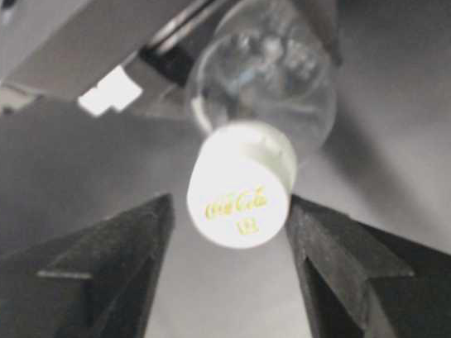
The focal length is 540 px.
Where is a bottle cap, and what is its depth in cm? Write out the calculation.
Location: (243, 178)
Edges: (228, 246), (255, 121)
Size in pixels = sqrt((255 - 228)^2 + (246 - 121)^2) = 128 px
Physical size: about 4.4 cm
Depth = focal length * physical size / size in pixels = 540 * 4.4 / 128 = 18.6 cm
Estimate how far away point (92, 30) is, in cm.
15.2
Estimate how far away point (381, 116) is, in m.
0.35
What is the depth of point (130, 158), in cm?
39.7
